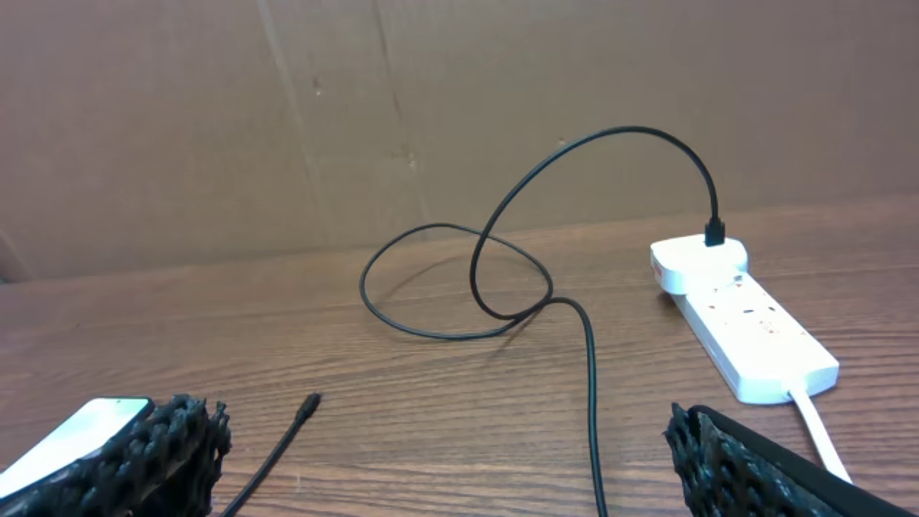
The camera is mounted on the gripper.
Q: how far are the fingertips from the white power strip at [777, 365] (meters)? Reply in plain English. Distance from the fingertips to the white power strip at [777, 365]: 0.298 meters.
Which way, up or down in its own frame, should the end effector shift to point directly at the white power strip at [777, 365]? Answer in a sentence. Move down.
